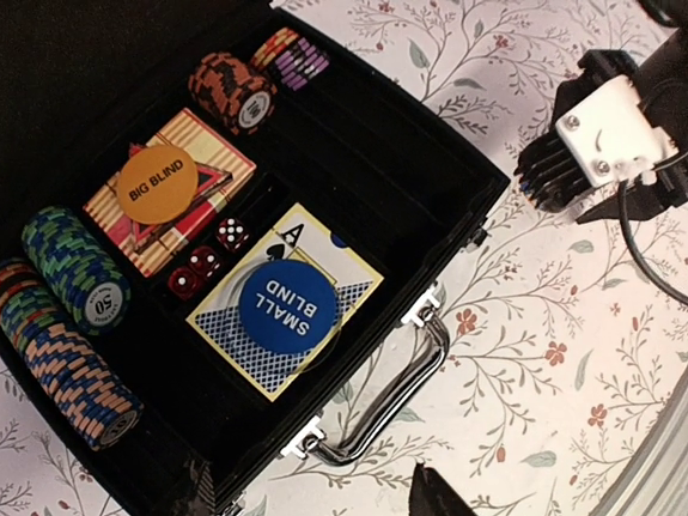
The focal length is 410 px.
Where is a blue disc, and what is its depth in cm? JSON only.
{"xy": [288, 304], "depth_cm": 20.2}
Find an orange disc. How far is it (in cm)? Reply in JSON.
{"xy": [156, 188], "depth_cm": 21.0}
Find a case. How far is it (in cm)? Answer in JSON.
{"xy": [40, 116], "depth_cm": 19.0}
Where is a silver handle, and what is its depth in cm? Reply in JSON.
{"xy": [403, 388], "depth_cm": 22.5}
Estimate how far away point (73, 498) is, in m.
0.21
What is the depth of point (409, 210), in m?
0.23
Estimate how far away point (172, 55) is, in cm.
22.7
